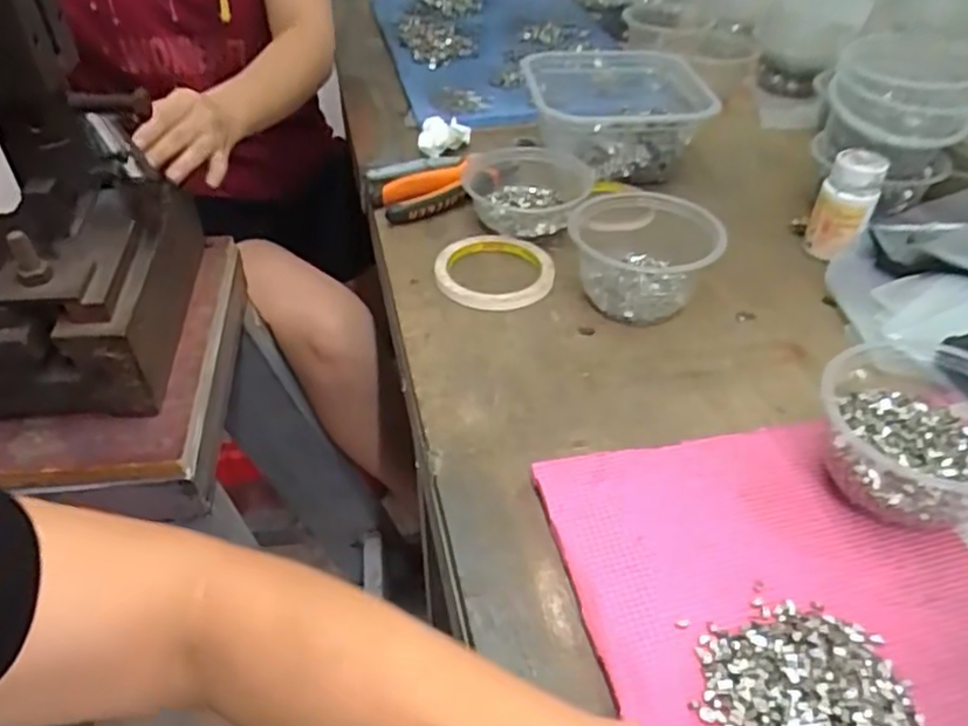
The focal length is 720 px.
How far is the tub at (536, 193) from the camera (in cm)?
66.4
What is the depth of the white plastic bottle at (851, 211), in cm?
60.7
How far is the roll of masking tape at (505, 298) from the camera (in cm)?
60.5
